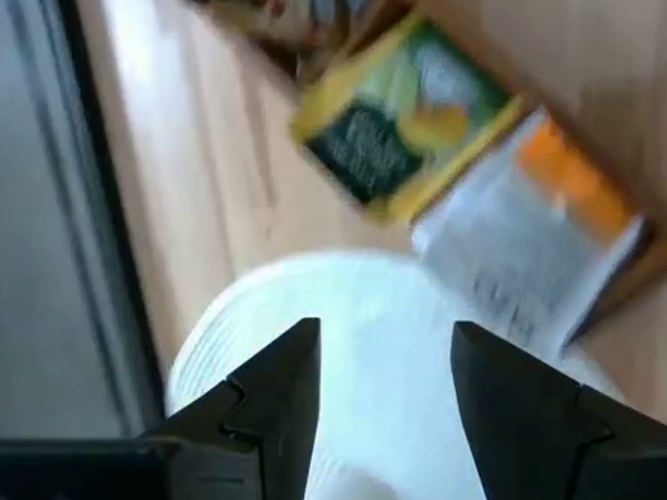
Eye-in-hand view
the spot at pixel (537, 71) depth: 229 mm.
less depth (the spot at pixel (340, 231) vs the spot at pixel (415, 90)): The spot at pixel (415, 90).
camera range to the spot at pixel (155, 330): 401 mm.
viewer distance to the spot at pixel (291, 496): 76 mm.
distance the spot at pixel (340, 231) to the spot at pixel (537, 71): 138 mm.
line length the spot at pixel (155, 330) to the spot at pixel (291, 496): 355 mm.
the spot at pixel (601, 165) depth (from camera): 187 mm.
